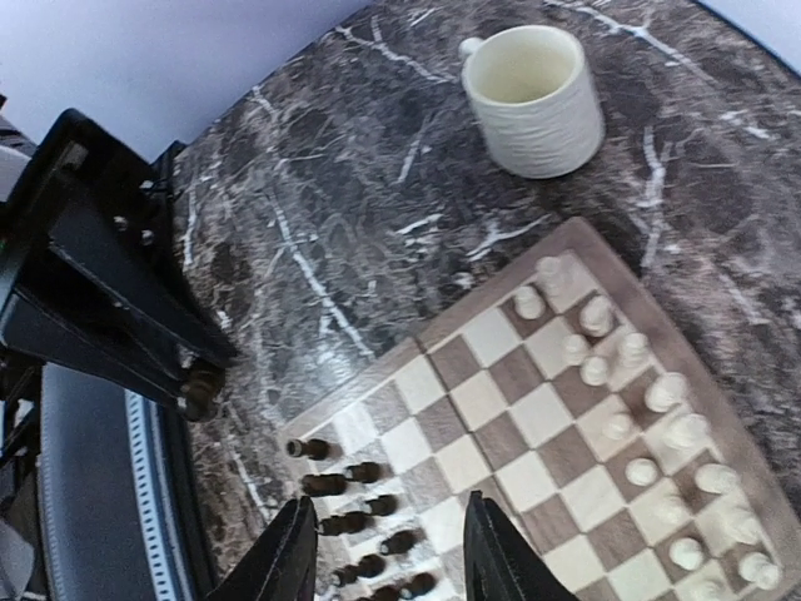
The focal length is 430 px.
Gripper needs to face the cream mug @ <527, 78>. What's the shift across and up/down?
[A] right by 11 cm / down by 12 cm
[B] left by 11 cm / down by 12 cm
[C] left by 11 cm / up by 12 cm
[D] right by 11 cm / up by 12 cm
Answer: [D]
whats the distance to the dark pawn @ <316, 450> from the gripper fingers
[A] 22 cm
[B] 35 cm
[C] 14 cm
[D] 55 cm
Answer: [A]
How should I move, left or right, to get my gripper in line with the chessboard @ <591, 435>?
[A] left
[B] right
Answer: [B]
